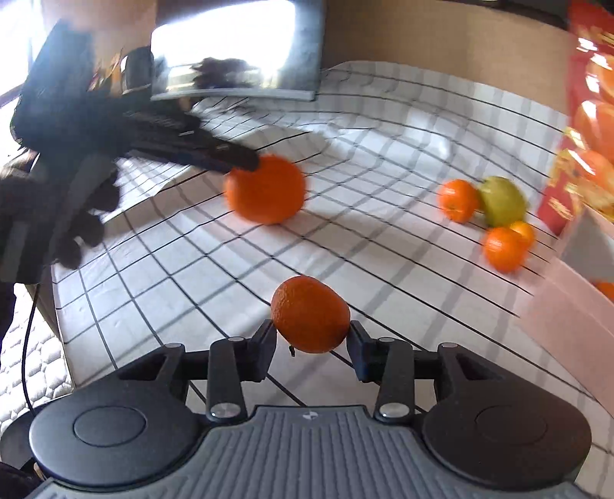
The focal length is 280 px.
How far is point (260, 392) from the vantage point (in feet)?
0.50

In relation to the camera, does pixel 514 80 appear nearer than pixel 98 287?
No

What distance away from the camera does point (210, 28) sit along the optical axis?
1.586 ft

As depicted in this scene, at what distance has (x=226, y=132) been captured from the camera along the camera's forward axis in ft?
1.42

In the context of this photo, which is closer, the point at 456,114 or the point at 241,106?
the point at 456,114

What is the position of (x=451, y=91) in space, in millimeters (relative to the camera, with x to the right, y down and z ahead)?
(232, -276, 372)

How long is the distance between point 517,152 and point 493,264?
0.833 ft

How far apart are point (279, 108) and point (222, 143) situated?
46.7 centimetres

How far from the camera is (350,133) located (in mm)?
447

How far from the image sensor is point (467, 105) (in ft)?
1.20

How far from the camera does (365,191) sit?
13.85 inches

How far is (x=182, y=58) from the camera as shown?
0.60 m

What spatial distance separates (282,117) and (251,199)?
40.9 cm

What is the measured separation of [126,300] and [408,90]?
0.51 meters

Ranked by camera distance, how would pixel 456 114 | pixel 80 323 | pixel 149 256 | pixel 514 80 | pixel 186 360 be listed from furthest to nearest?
pixel 456 114 > pixel 514 80 > pixel 149 256 > pixel 80 323 > pixel 186 360

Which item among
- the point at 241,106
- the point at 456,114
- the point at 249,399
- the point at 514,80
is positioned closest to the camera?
the point at 249,399

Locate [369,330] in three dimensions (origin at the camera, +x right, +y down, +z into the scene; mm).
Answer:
(41, 48, 189)

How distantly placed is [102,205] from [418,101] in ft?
1.55

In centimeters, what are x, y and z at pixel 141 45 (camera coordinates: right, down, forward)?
(-60.8, -76.9, 68.0)

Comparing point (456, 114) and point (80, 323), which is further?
point (456, 114)

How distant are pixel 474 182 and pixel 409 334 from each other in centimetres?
28.9

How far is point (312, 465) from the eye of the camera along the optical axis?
0.136 feet

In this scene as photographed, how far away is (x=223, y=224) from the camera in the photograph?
0.29 metres
